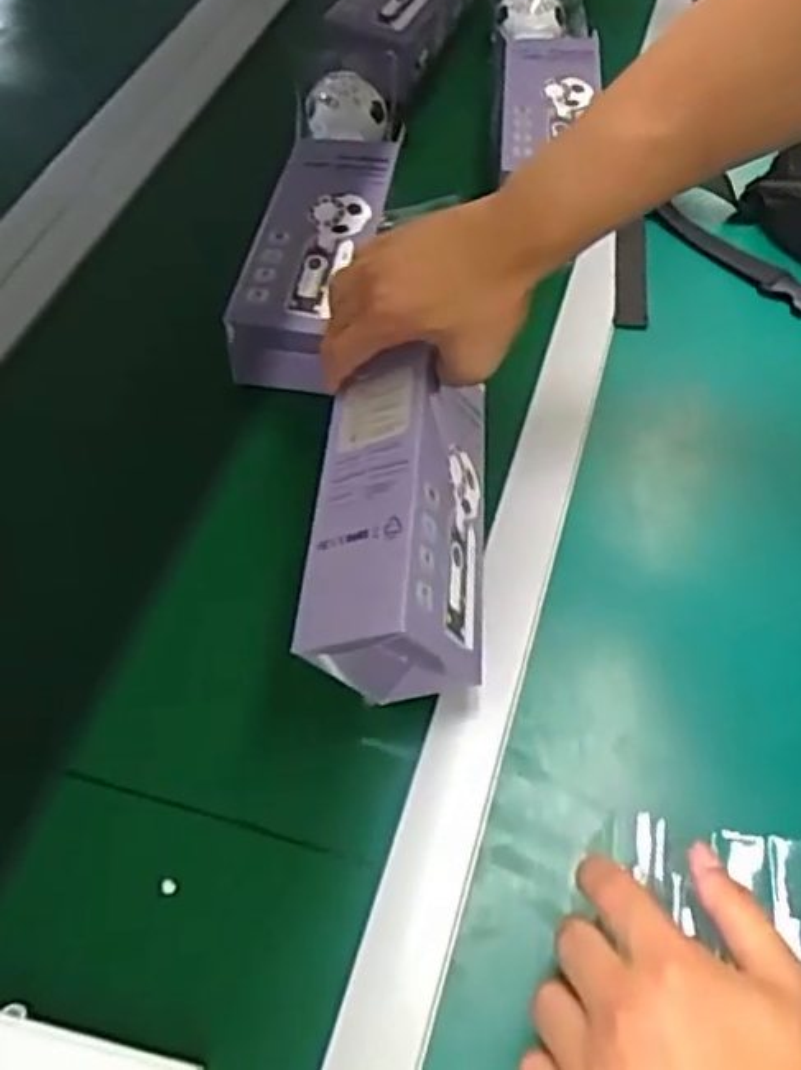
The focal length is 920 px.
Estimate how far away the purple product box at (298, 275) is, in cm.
65.9
